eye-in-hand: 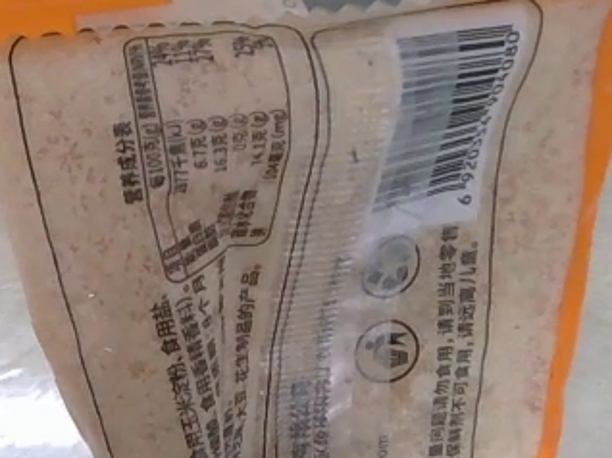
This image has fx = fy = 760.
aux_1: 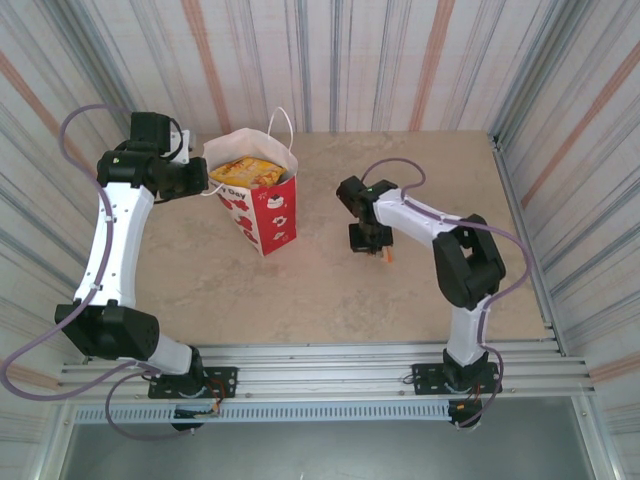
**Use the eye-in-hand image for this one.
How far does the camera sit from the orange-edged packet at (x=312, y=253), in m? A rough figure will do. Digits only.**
0.10

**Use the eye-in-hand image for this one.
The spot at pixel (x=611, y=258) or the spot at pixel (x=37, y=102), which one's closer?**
spot at pixel (x=37, y=102)

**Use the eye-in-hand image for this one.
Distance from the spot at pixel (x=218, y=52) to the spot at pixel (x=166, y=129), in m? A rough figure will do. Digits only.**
0.01

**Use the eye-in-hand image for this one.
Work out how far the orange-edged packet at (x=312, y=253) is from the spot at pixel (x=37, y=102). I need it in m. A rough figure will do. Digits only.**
0.04

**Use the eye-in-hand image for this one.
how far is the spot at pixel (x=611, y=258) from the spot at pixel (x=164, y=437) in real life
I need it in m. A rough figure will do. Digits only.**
0.09

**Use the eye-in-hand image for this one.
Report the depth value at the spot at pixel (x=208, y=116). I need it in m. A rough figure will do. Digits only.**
0.08

